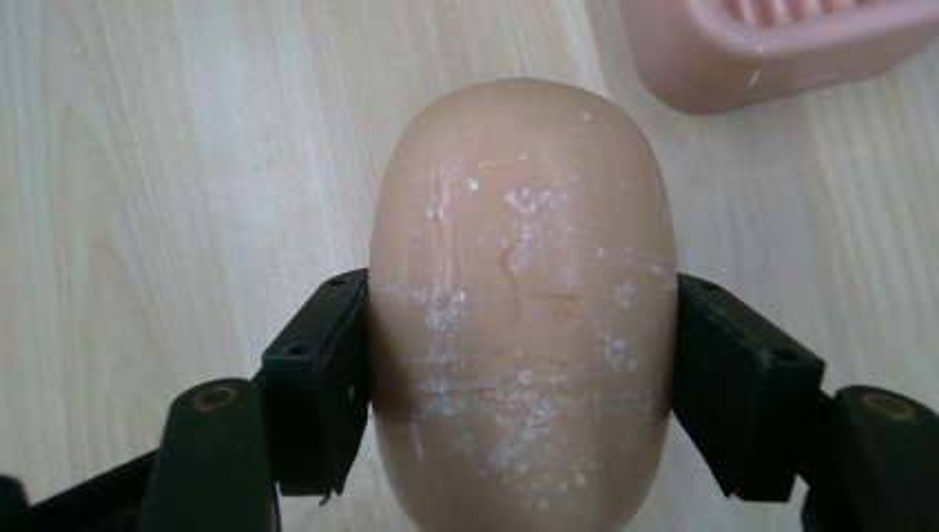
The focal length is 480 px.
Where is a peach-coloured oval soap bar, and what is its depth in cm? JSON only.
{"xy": [523, 273], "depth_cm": 7.1}
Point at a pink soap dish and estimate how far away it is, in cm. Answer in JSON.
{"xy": [729, 54], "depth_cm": 11.5}
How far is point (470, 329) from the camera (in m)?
0.072
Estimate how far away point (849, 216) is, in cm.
14.2
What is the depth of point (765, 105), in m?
0.145
